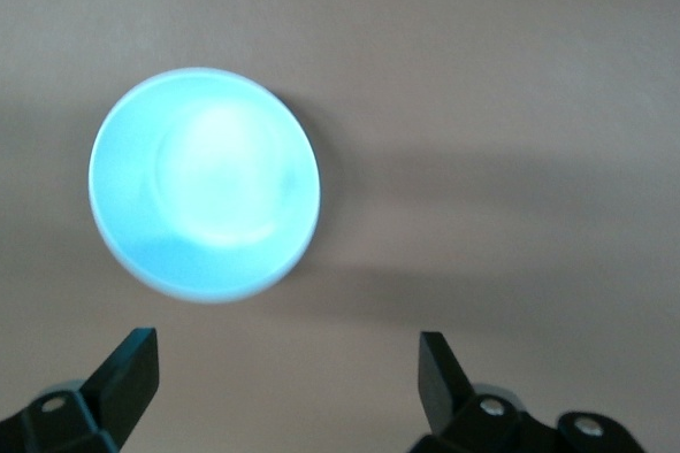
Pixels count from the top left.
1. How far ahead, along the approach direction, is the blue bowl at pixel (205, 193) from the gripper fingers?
approx. 11.1 centimetres
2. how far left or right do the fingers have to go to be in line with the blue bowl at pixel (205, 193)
5.8 centimetres left
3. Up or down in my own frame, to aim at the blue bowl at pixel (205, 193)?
up
